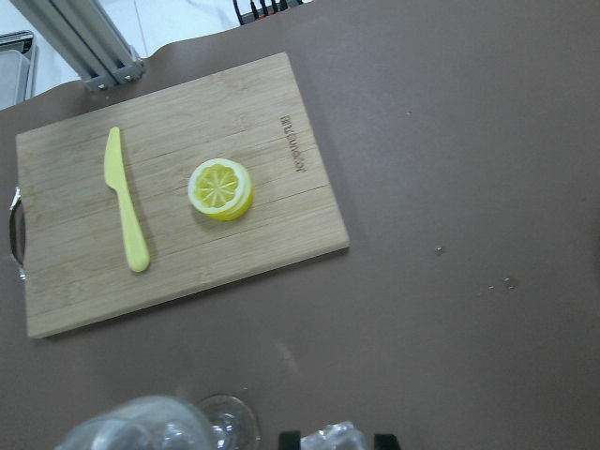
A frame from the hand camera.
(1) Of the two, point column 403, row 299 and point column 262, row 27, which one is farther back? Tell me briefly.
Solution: Looks like point column 262, row 27.
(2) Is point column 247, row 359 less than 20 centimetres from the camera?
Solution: no
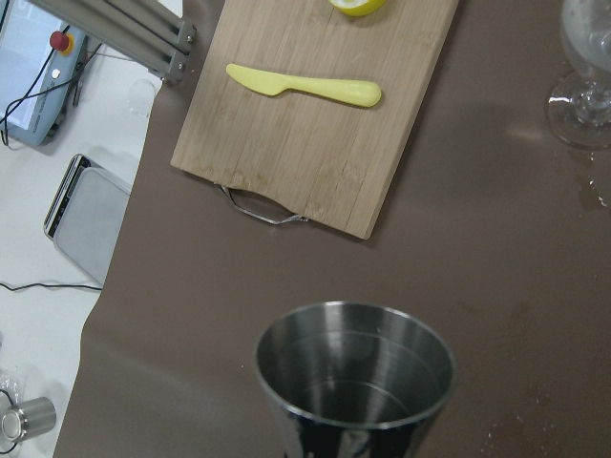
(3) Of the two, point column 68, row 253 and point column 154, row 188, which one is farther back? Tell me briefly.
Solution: Looks like point column 68, row 253.
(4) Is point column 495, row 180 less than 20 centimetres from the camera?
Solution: no
